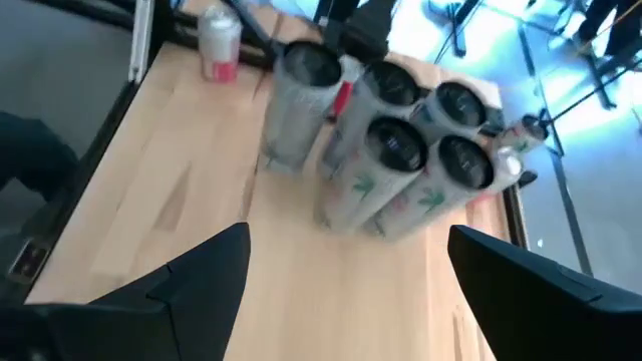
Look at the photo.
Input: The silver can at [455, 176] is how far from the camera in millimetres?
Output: About 258mm from the camera.
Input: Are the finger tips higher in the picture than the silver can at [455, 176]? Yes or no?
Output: No.
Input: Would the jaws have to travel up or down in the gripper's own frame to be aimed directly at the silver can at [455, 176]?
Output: Shift down.
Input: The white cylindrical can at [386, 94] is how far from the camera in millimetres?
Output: About 275mm from the camera.
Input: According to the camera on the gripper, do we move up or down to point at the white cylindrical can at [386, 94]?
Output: Needs to go up.
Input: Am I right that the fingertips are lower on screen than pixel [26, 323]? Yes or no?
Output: No.
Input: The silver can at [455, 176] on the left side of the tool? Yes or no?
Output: No.
